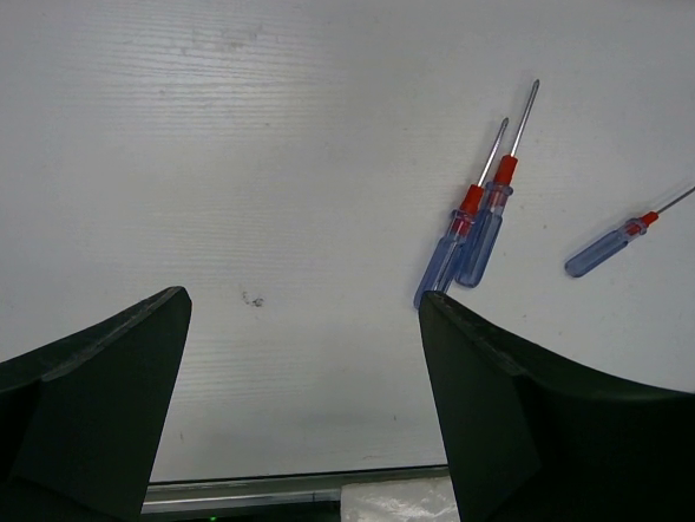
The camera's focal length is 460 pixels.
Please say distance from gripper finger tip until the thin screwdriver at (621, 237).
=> The thin screwdriver at (621, 237) is 32.3cm away.
